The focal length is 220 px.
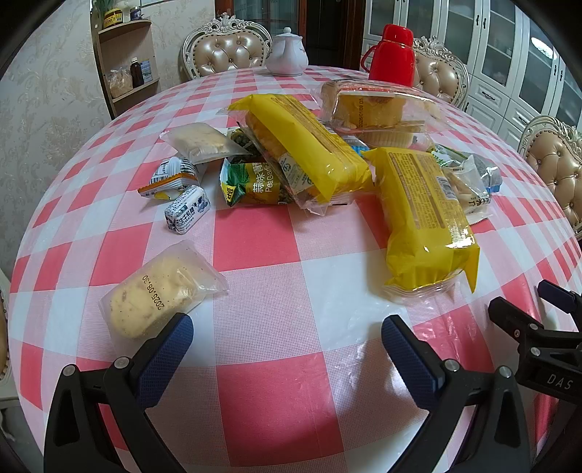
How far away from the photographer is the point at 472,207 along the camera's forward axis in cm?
15.2

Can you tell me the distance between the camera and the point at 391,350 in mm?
91

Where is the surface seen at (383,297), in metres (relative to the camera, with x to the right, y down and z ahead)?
(0.056, 0.027, 0.122)

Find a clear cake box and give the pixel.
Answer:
(374, 110)

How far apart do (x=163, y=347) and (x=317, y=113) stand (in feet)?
1.140

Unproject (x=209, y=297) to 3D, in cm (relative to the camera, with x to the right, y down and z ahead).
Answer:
(-4.5, 2.7, 12.1)

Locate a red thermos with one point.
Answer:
(391, 54)

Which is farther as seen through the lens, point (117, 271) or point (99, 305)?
point (117, 271)

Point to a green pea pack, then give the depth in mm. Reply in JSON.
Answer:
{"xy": [254, 184], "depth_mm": 151}

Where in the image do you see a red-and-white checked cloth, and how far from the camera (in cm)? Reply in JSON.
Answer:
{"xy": [254, 240], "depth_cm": 14.6}

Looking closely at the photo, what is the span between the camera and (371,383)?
0.304 ft

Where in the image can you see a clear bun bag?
[159,294]

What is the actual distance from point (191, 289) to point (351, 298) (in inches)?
3.47

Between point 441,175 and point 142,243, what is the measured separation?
22.4 centimetres

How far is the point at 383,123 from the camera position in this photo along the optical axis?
166 mm

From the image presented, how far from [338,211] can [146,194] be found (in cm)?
15.3

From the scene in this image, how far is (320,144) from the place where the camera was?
0.130m

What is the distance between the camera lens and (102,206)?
17.3 centimetres

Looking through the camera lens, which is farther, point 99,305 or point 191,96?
point 191,96

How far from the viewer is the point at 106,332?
101mm

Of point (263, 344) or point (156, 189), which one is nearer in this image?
point (263, 344)

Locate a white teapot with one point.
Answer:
(286, 54)

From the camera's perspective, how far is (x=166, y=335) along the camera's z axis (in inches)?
3.18
